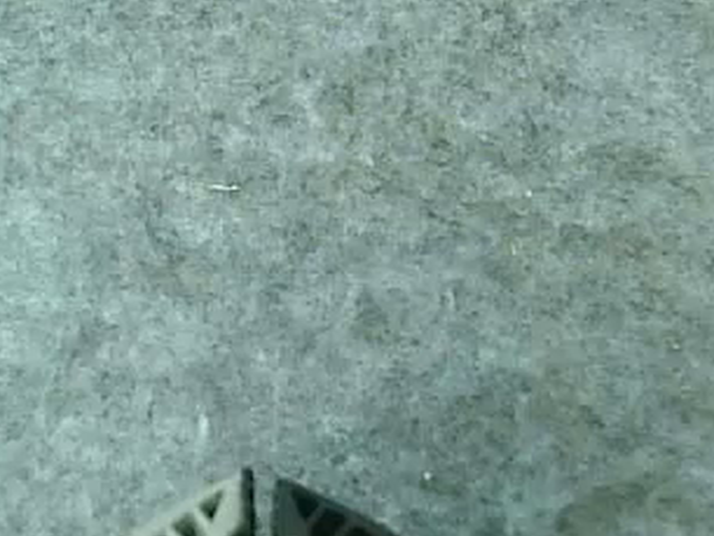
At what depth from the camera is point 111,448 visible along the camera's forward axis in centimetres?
16.1

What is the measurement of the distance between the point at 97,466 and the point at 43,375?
1.7cm

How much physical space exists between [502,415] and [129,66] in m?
0.085

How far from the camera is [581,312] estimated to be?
176 millimetres

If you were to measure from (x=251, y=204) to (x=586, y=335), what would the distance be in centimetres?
5.9

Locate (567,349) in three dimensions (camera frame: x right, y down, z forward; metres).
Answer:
(0.034, 0.013, 0.173)

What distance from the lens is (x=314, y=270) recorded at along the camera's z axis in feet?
0.567

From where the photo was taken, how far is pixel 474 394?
0.170 m

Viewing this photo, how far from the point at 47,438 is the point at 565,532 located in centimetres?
8.1

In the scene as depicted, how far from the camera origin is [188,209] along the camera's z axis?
0.174 m

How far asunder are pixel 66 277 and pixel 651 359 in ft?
0.313

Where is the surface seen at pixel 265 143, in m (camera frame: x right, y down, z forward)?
(-0.015, -0.021, 0.179)

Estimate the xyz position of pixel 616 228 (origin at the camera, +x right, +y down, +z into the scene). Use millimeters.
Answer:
(43, -7, 178)

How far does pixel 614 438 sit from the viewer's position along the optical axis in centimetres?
17.0

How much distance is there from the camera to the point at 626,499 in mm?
168

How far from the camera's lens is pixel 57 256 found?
0.169 meters

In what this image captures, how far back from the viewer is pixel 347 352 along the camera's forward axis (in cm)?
16.9

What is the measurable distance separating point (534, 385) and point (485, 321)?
0.013 metres
